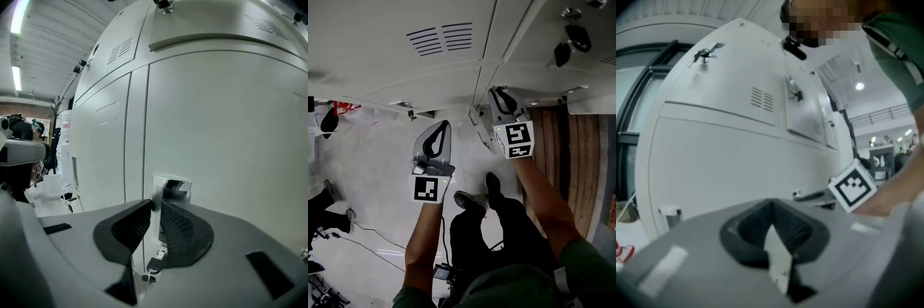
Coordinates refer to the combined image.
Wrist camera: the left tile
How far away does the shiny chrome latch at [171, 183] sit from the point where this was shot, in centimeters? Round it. Estimated at 10 centimeters.
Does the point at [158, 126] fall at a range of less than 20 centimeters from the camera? Yep.
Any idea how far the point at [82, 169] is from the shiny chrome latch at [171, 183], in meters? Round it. The distance is about 0.21 meters.
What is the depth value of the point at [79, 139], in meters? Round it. Around 0.18 meters.
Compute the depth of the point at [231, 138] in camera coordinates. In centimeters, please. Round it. 6 centimeters from the camera.
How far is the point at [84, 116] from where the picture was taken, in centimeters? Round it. It's 17 centimeters away.
